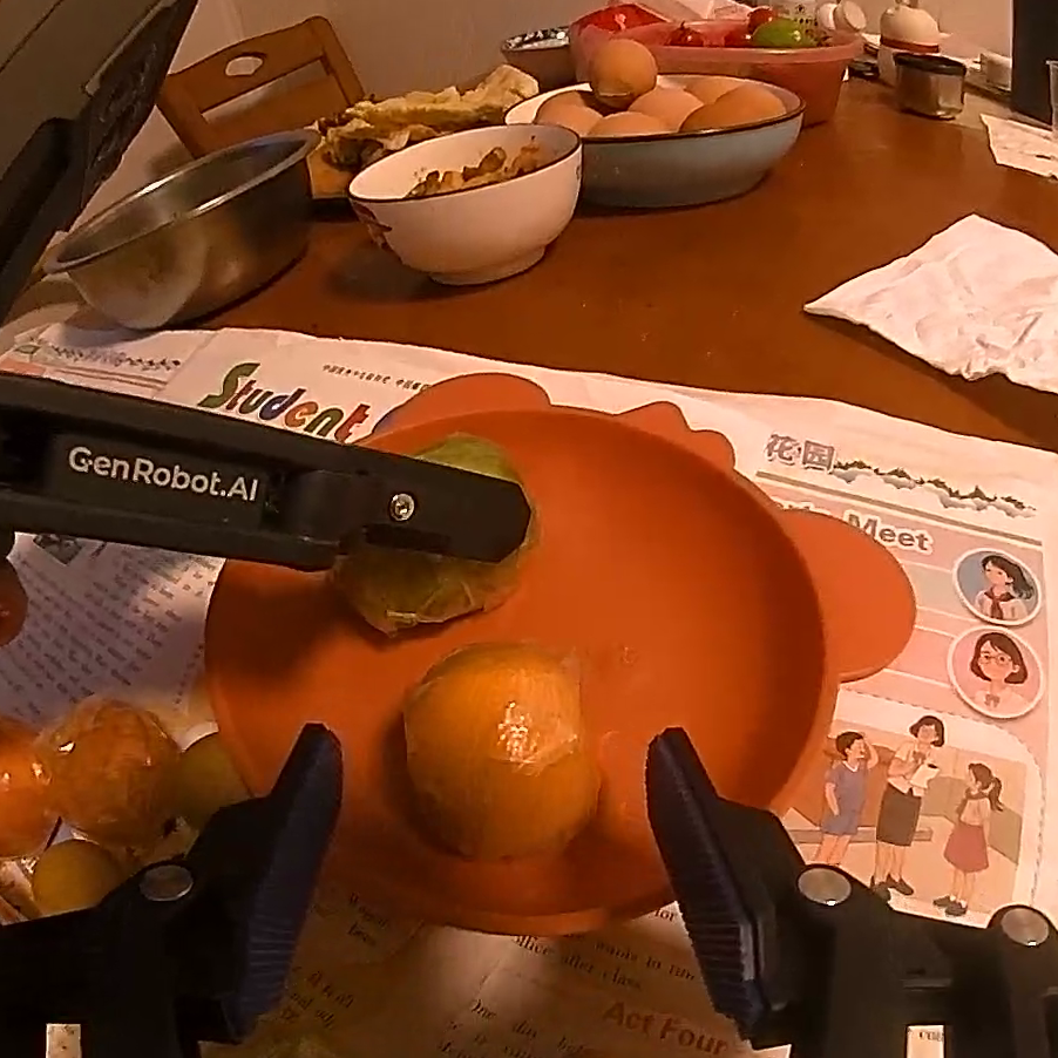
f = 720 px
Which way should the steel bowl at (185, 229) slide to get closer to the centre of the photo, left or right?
Right
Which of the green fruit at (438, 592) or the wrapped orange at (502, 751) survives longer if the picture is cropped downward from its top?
The wrapped orange
